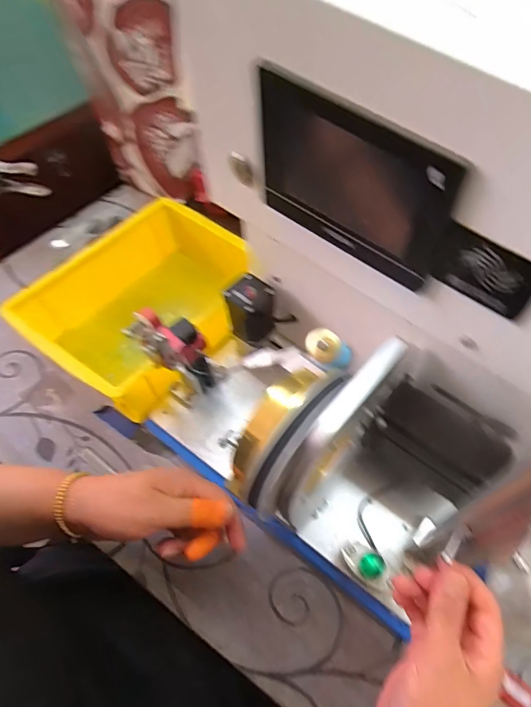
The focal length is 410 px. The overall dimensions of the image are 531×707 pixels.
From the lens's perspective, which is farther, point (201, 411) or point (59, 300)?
point (59, 300)

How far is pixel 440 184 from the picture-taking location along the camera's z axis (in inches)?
8.53

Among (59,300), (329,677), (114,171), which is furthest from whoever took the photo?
(114,171)

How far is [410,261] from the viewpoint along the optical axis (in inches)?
10.32

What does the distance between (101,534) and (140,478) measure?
0.051 meters

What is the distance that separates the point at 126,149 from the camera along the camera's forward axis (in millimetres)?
732

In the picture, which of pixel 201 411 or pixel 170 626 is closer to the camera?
pixel 170 626

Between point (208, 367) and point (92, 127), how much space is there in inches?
19.32

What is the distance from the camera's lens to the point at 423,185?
22.4cm

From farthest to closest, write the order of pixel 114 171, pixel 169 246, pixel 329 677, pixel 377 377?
pixel 114 171 > pixel 169 246 > pixel 329 677 > pixel 377 377

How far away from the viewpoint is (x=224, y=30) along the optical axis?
284mm

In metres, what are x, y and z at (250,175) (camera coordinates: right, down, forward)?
(-0.005, -0.123, 0.329)

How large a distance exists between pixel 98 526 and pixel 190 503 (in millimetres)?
70

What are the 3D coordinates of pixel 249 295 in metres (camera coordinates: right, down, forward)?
(-0.011, -0.054, 0.455)

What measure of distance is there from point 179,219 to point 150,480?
39.0cm

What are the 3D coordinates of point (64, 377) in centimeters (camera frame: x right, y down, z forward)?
(-23.8, 3.9, 55.6)

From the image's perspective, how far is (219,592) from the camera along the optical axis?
1.247 ft

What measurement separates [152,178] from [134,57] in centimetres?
16.1

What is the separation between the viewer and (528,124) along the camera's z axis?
17.3 centimetres

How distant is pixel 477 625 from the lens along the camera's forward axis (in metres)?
0.235

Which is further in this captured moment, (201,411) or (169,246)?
(169,246)

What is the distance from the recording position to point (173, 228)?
620 millimetres

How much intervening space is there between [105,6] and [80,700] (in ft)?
2.369
